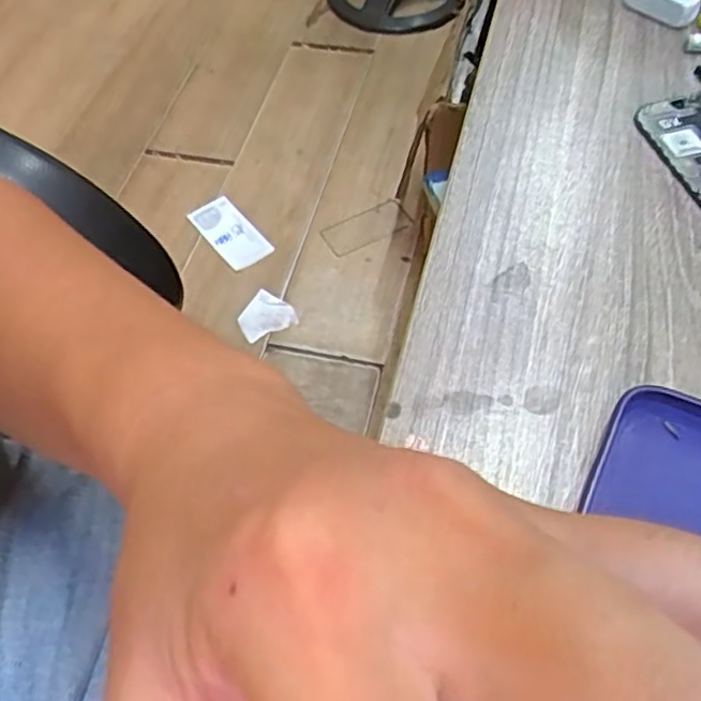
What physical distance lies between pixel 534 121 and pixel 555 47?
1.92 inches

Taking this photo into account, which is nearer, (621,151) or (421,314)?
(421,314)

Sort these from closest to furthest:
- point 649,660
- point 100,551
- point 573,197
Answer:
point 649,660, point 573,197, point 100,551

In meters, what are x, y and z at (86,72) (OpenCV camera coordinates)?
(-0.558, -0.588, 1.488)

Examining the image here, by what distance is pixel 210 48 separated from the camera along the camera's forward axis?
57.70 inches

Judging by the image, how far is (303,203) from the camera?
128.0cm

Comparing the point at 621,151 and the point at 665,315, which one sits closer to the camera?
the point at 665,315

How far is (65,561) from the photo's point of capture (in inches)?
13.51

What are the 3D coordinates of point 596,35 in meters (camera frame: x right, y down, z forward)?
(0.108, -0.138, 0.311)

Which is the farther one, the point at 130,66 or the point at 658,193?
the point at 130,66

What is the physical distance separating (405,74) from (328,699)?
137.1 centimetres

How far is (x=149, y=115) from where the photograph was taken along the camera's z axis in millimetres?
1451

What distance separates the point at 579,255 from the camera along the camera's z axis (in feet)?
0.815

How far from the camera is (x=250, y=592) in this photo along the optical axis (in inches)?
4.18

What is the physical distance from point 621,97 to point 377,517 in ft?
0.792

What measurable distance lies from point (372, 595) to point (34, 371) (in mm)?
170

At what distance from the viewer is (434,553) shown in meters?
0.110

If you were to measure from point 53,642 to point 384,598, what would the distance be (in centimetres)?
27.9

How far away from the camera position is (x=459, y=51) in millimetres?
1007

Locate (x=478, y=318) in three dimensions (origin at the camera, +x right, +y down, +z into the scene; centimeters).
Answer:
(4.2, -1.1, 23.8)

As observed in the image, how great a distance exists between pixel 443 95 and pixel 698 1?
2.124 feet

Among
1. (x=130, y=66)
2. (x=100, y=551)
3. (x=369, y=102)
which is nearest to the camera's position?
(x=100, y=551)

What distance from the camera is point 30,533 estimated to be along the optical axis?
1.144ft
